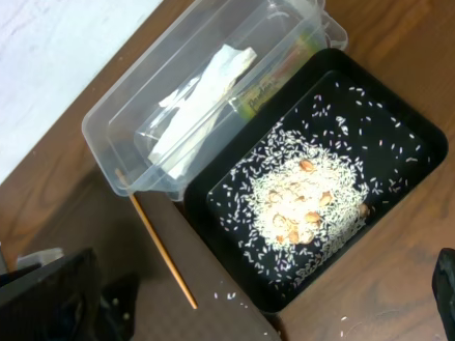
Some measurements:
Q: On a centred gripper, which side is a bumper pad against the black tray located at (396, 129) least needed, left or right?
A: left
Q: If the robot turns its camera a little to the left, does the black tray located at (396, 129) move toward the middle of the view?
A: no
